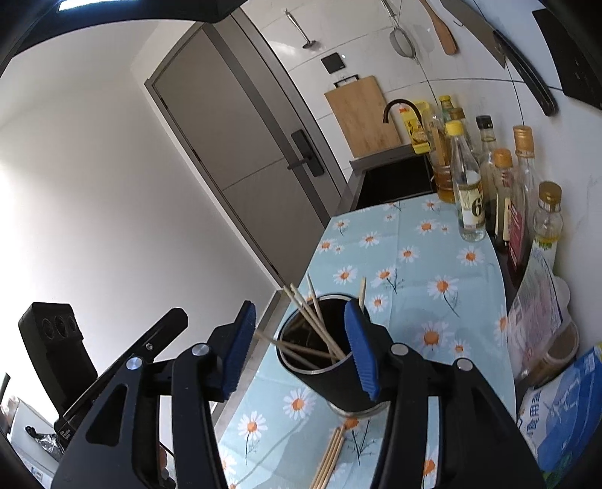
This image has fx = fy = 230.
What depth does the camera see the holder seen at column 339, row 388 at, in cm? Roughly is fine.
21 cm

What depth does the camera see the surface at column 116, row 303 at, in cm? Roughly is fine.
97 cm

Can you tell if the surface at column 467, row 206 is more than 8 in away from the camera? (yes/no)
yes

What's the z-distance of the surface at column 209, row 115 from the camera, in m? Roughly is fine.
1.21 m

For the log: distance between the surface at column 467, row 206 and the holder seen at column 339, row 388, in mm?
392 mm

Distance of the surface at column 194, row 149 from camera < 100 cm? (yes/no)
no

